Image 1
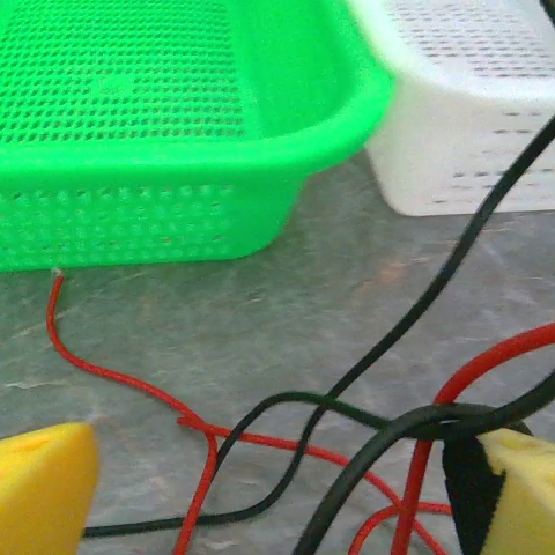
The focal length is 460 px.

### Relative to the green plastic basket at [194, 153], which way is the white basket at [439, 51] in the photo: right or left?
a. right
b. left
a.

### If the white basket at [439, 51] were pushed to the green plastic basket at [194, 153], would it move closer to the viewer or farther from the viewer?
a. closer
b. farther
a.

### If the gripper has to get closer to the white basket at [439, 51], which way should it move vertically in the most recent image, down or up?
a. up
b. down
a.

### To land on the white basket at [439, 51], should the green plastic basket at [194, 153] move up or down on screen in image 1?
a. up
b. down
a.

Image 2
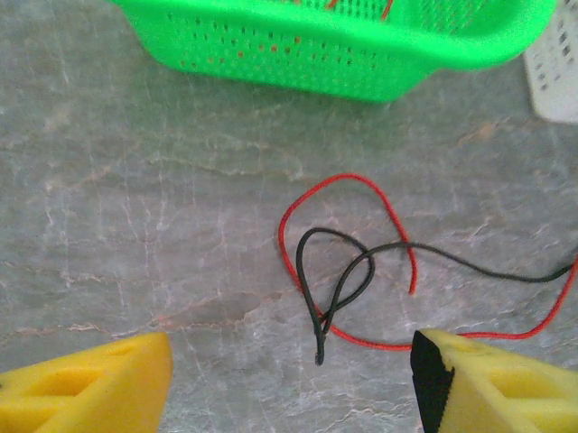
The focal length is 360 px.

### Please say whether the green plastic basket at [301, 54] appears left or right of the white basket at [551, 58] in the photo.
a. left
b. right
a.

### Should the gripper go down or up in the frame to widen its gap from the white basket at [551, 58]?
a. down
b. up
a.

